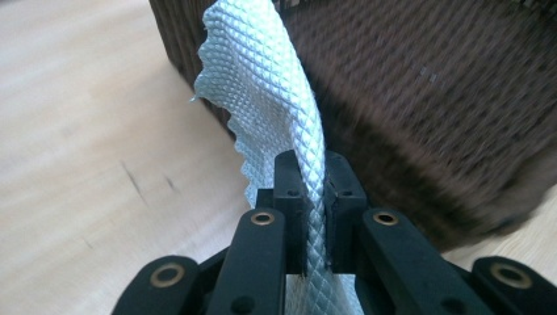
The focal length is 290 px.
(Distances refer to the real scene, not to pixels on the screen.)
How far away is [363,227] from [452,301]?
0.083ft

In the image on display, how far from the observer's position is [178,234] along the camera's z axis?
0.630 feet

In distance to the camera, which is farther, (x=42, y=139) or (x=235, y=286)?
(x=42, y=139)

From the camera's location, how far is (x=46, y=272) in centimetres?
17.7

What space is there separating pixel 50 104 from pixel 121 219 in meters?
0.131

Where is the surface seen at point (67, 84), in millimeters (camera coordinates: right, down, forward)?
(-189, -65, 252)

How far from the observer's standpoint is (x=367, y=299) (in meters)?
0.070

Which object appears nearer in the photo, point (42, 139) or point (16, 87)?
point (42, 139)

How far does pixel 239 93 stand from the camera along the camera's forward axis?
136mm

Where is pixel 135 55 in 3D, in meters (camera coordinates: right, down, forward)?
(-0.138, -0.099, 0.274)

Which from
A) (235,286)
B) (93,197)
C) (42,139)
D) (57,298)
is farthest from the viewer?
(42,139)

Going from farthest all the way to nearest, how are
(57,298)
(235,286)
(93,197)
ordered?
1. (93,197)
2. (57,298)
3. (235,286)

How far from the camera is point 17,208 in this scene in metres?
0.196

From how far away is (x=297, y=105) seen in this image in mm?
91

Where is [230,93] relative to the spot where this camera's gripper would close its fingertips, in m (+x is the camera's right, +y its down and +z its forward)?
(-0.034, -0.039, 0.030)

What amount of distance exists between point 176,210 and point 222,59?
0.122 metres

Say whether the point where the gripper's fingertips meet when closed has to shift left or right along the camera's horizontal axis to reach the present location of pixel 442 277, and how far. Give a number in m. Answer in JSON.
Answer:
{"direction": "right", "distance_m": 0.021}

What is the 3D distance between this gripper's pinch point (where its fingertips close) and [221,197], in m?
0.109

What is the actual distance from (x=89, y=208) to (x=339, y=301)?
188 mm

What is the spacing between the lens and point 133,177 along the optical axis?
211 mm

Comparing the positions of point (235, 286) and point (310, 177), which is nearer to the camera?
point (235, 286)

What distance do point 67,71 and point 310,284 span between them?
0.294m

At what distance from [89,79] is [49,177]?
0.325 ft

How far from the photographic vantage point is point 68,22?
0.294m

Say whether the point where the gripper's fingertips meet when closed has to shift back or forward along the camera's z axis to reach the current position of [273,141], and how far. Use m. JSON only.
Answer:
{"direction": "forward", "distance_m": 0.021}

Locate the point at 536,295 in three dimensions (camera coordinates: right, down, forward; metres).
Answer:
(0.047, 0.025, 0.051)

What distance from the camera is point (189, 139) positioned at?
230 millimetres
